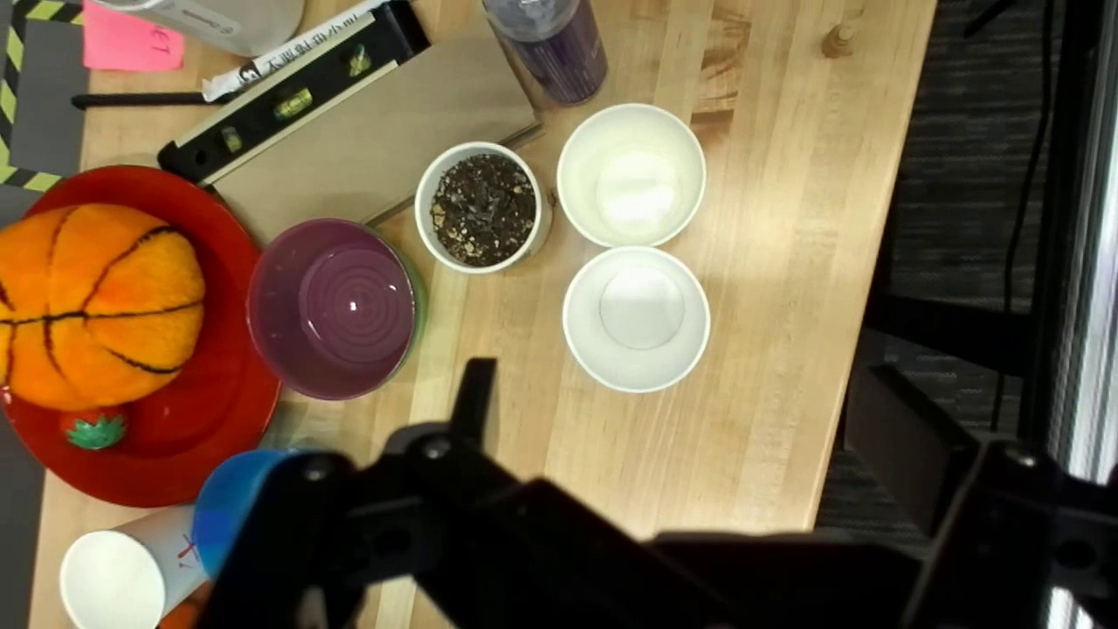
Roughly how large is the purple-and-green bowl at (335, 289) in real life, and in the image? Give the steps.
Actual size ≈ 11.8 cm
Edge pixels: (262, 252), (399, 366)
Apparent size = √((399 - 262)² + (366 - 252)²) = 178 px
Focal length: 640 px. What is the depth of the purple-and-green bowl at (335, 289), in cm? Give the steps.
Depth = focal length · actual size / apparent size = 640 · 11.8 / 178 = 42.4 cm
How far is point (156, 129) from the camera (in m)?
0.491
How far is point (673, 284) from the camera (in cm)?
41.9
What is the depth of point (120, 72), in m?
0.490
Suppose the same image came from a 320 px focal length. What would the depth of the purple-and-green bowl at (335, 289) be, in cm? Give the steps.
Depth = focal length · actual size / apparent size = 320 · 11.8 / 178 = 21.2 cm
